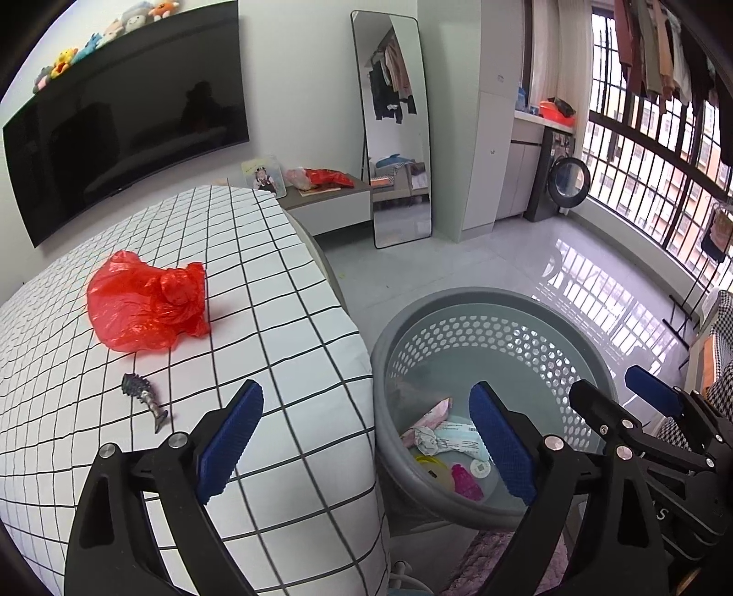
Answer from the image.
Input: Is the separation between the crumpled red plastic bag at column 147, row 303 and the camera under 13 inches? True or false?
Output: True
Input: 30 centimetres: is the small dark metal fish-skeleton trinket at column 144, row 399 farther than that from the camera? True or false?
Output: False
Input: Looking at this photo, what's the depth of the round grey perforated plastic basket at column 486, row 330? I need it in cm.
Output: Approx. 34.1 centimetres
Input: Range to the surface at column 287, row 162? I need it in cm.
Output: Approx. 130.7 centimetres
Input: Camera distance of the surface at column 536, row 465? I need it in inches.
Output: Approx. 2.4 inches
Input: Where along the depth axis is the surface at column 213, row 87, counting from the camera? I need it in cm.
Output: Approx. 83.2 centimetres
